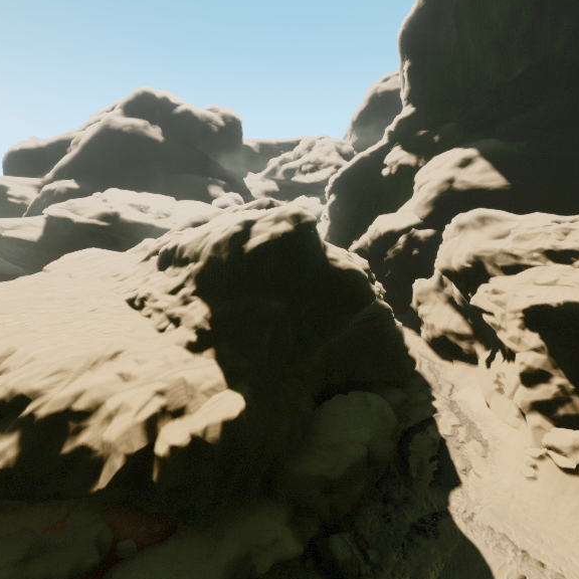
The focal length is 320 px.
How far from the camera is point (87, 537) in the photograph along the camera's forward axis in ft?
30.9

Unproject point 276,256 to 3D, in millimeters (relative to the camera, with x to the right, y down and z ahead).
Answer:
(-491, -1252, 12108)

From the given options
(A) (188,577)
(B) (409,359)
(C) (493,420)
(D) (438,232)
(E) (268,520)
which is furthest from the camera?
(D) (438,232)

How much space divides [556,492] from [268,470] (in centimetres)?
1091

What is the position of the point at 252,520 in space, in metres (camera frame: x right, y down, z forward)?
(-1.21, 7.49, 10.68)

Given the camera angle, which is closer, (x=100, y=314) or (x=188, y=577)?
(x=188, y=577)

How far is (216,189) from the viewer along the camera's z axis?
76.4 meters

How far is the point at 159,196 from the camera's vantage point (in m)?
62.9

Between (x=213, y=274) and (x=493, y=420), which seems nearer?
(x=213, y=274)

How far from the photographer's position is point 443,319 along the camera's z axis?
26.0m

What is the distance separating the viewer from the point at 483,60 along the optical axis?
3642 centimetres

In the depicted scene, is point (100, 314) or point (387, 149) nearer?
point (100, 314)

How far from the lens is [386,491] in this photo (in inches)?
519

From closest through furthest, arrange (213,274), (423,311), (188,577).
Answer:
(188,577) → (213,274) → (423,311)

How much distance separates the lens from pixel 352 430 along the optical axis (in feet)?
45.1

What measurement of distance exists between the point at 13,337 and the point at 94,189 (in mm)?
67185

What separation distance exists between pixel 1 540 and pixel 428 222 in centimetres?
3565

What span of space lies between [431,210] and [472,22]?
21436 millimetres

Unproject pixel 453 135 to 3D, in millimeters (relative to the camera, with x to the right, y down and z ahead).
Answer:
(18935, -17880, 37092)

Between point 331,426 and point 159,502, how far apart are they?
7.20 m

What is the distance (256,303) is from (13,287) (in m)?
14.7

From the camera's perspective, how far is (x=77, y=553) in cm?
907

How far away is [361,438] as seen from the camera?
44.0 feet
